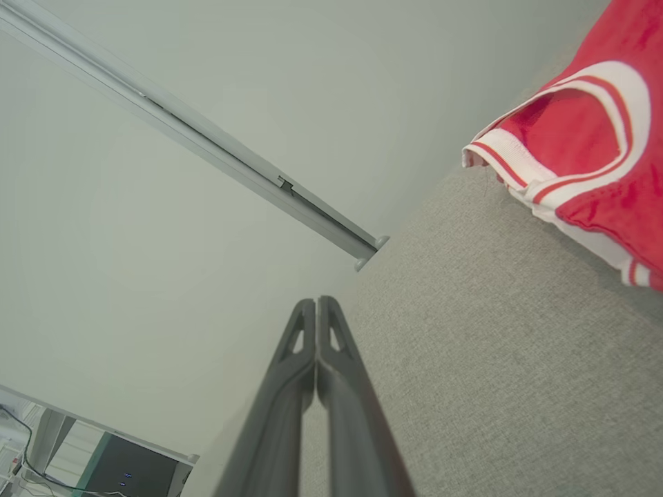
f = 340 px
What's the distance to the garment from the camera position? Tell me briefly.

About 0.171 m.

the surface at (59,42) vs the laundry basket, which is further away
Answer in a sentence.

This image doesn't seem to have a laundry basket in it.

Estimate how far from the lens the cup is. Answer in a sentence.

I don't see any cup in this image.

